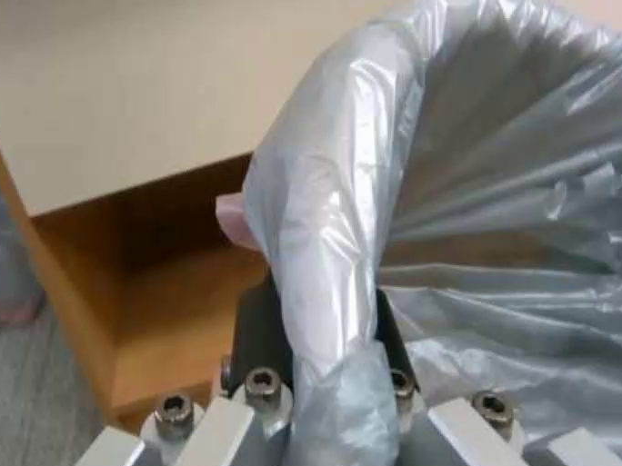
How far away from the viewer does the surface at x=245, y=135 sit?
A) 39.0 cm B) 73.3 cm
A) 39.0 cm
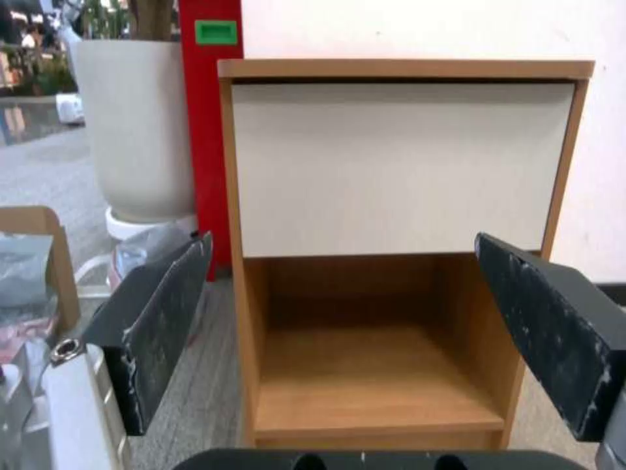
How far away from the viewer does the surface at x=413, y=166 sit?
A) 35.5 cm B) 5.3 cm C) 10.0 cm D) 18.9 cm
A) 35.5 cm
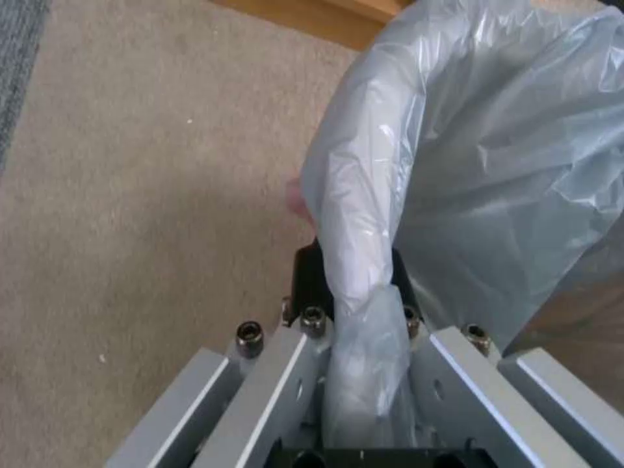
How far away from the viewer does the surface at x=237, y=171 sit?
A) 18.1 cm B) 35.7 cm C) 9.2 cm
B) 35.7 cm
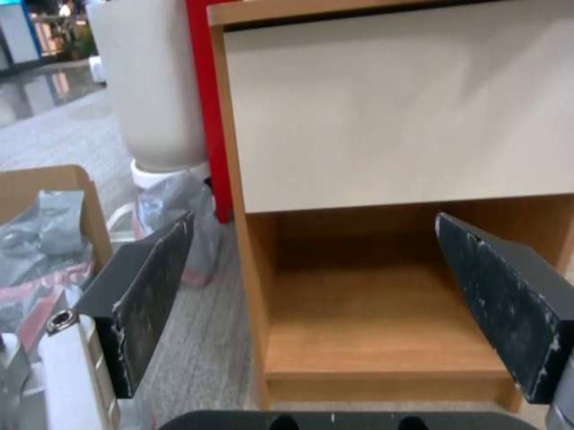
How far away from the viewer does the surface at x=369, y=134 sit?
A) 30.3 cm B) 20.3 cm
A) 30.3 cm
